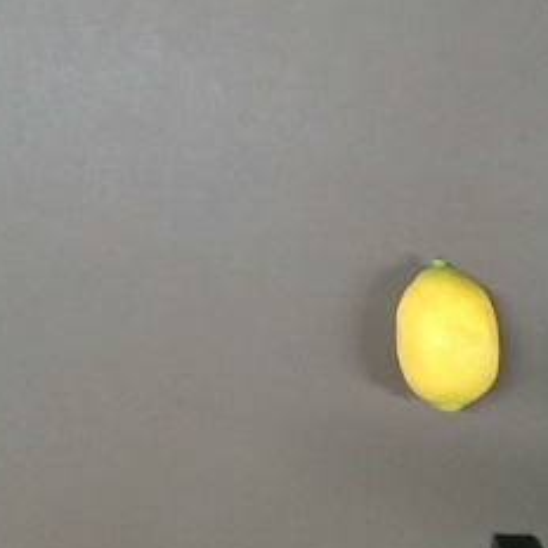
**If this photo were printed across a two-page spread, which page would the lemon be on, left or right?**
Right.

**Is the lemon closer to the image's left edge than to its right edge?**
No.

